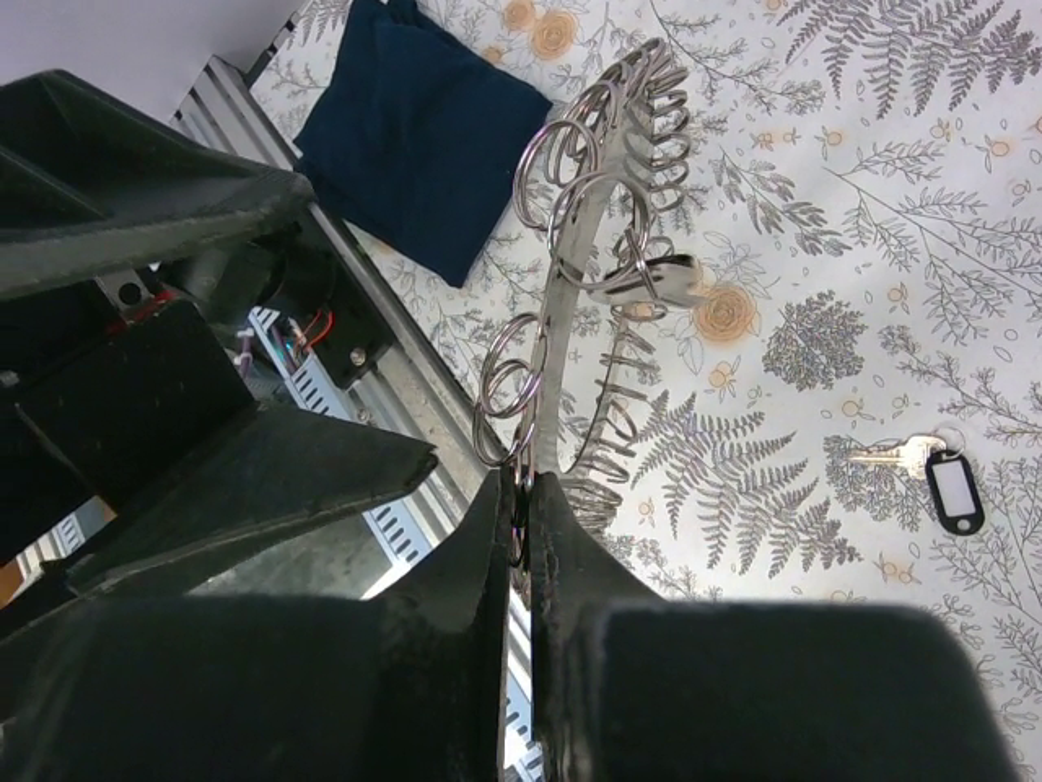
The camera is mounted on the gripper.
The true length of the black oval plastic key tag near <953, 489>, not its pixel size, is 4.7 centimeters.
